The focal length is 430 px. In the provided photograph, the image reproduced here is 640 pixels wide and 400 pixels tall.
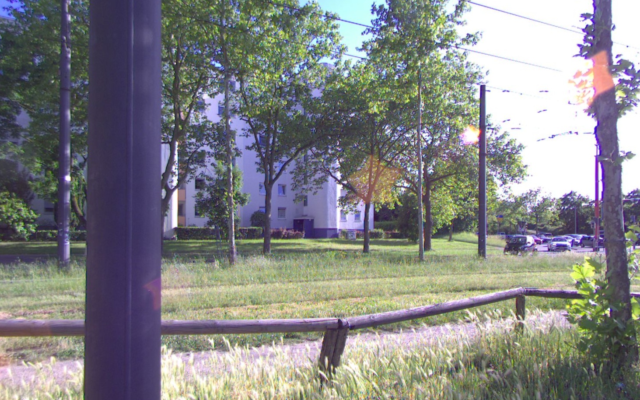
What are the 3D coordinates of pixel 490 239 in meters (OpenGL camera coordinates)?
(21.74, -4.94, -56.44)

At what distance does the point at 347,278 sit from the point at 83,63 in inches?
423

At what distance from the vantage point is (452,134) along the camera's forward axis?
91.8 feet

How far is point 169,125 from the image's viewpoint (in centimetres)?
2238

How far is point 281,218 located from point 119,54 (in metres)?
51.3

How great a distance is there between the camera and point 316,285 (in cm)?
952

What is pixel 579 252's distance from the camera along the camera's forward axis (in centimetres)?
441

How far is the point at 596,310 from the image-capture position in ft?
14.8

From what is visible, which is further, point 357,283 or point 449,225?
point 449,225

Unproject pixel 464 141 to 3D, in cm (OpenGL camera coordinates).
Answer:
(993, 382, -3063)

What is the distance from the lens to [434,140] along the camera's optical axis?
3531cm

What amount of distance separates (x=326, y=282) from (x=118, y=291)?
4.52m

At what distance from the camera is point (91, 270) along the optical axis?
12173mm

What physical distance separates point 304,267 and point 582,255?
931cm

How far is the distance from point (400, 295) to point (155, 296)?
15.9ft

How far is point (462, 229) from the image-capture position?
6554 centimetres

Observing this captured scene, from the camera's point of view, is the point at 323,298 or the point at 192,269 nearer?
the point at 323,298

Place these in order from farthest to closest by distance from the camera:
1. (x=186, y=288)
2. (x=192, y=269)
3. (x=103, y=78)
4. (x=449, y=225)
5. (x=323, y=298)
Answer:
(x=449, y=225)
(x=192, y=269)
(x=186, y=288)
(x=323, y=298)
(x=103, y=78)

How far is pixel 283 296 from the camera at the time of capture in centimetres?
856

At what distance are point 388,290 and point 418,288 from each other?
0.81 meters

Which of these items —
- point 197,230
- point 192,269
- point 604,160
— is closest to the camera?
point 604,160

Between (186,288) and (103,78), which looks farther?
(186,288)

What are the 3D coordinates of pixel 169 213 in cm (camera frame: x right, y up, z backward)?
(-1425, -129, -4011)
